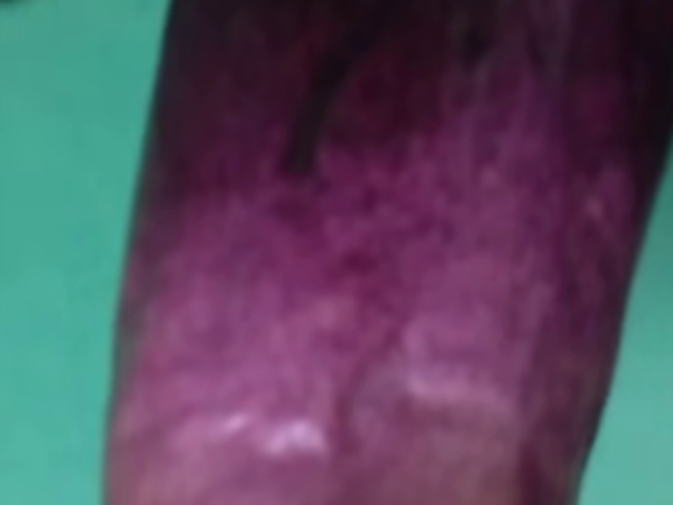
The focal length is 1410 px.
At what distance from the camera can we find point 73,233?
1.103ft

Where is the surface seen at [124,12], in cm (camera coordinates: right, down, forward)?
(-5.1, -5.8, 34.0)

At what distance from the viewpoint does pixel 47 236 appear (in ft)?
1.105

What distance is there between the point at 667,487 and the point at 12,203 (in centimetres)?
16.4

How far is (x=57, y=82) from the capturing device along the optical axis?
0.340m

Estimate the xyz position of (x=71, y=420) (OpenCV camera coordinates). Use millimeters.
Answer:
(-63, 40, 332)

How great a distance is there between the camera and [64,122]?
339 mm

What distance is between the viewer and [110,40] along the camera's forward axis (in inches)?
13.37

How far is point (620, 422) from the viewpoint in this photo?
1.050 ft

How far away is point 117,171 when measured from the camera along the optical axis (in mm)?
336

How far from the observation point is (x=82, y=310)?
334 mm

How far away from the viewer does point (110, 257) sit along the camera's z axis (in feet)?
1.098

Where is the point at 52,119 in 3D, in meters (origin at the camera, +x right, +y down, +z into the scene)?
(-0.069, -0.032, 0.339)
